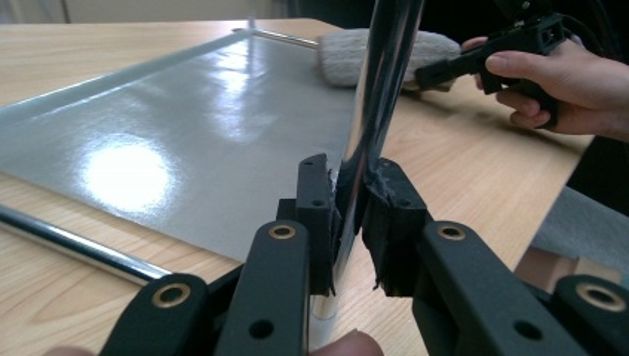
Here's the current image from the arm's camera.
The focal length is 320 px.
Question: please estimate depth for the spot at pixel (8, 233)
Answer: 16.2 centimeters

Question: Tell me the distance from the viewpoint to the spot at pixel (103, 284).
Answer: 14.8 centimeters

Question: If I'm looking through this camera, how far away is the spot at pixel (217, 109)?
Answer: 30.8 centimeters

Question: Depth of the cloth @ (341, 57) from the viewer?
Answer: 37.1 centimeters

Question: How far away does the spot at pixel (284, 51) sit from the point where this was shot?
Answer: 49.4 centimeters

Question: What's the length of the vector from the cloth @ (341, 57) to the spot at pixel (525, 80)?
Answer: 19.5 centimeters

